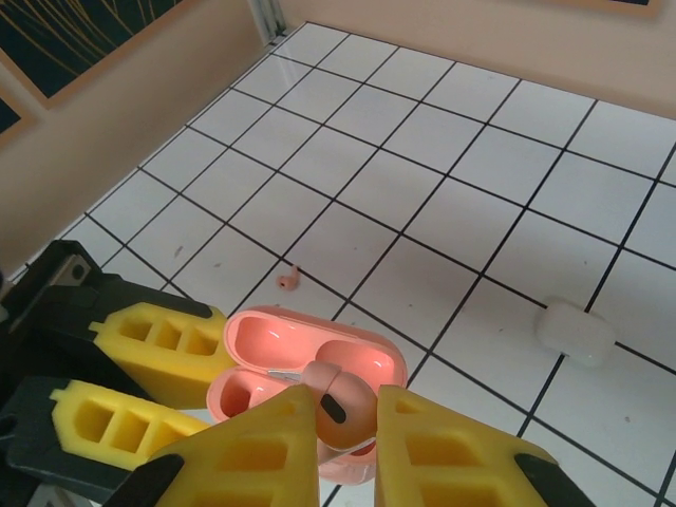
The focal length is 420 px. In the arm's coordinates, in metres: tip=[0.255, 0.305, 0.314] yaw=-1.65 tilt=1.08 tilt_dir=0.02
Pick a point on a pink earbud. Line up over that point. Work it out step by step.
Pink earbud: at (343, 401)
Going straight down, the gripper lands at: (346, 411)
Gap right in the picture ≈ 0.001 m
Gap up in the picture ≈ 0.000 m
Picture right, in the arm's axes = (cos(yaw), sin(yaw)) = (cos(-1.65), sin(-1.65)) = (-0.079, -0.997)
Picture up, in the arm's axes = (-sin(yaw), cos(yaw)) = (0.997, -0.079)
Move = gap right × picture right + gap up × picture up = 0.001 × (-0.079, -0.997) + 0.000 × (0.997, -0.079) = (0.000, -0.001) m
Target = tip + move = (0.255, 0.305) + (0.000, -0.001) = (0.255, 0.304) m
Distance to move = √(0.000² + (-0.001)²) = 0.001 m
Lined up before moving (within 0.02 m)? 0.001 < 0.02, so yes
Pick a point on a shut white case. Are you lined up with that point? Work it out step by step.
Shut white case: at (576, 333)
Going straight down, the gripper lands at: (346, 411)
Gap right in the picture ≈ 0.158 m
Gap up in the picture ≈ 0.129 m
Picture right, in the arm's axes = (cos(yaw), sin(yaw)) = (cos(-1.65), sin(-1.65)) = (-0.079, -0.997)
Picture up, in the arm's axes = (-sin(yaw), cos(yaw)) = (0.997, -0.079)
Move = gap right × picture right + gap up × picture up = 0.158 × (-0.079, -0.997) + 0.129 × (0.997, -0.079) = (0.116, -0.168) m
Target = tip + move = (0.255, 0.305) + (0.116, -0.168) = (0.371, 0.137) m
Distance to move = √(0.116² + (-0.168)²) = 0.204 m
Lined up (within 0.02 m)? 0.204 ≥ 0.02, so no
